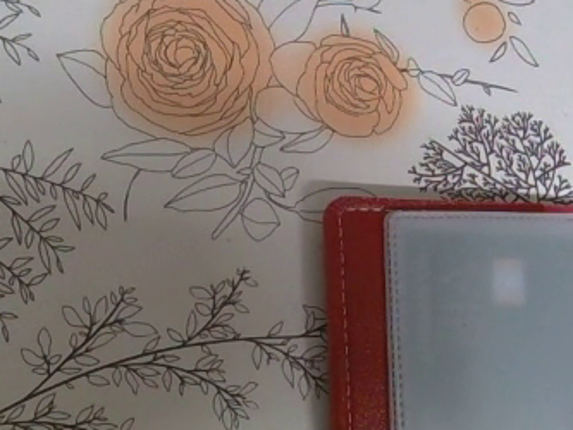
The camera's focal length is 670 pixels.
1. What's the z-distance of the point at (410, 203) from the camera in cm?
~16 cm
2. What's the z-distance of the card holder @ (455, 427) from the camera in cm?
~16 cm
3. What's the z-distance of the point at (128, 219) from the camera in cm?
~15 cm
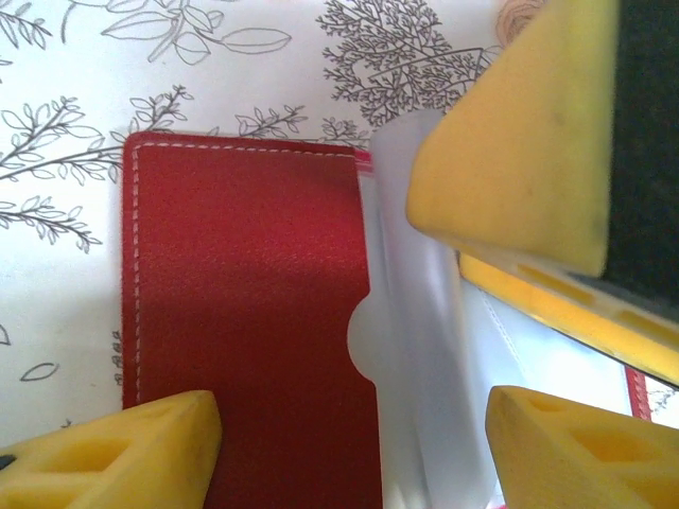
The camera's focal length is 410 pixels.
4. What's the z-distance of the table @ (213, 64) from the camera in cm?
~11 cm
5. What's the z-distance of the point at (195, 439) from the camera in cm?
~8 cm
6. What's the z-distance of the card holder @ (249, 308) from the camera in cm?
~10 cm
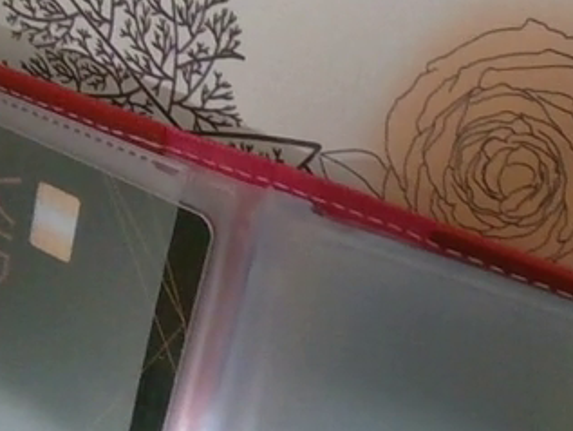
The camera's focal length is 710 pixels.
7. What's the z-distance of the point at (315, 143) from the camera in cm?
~10 cm
8. What's the z-distance of the VIP card @ (24, 299) from the camera in cm?
~12 cm
9. What's the z-distance of the point at (465, 332) from the camera in cm?
~9 cm
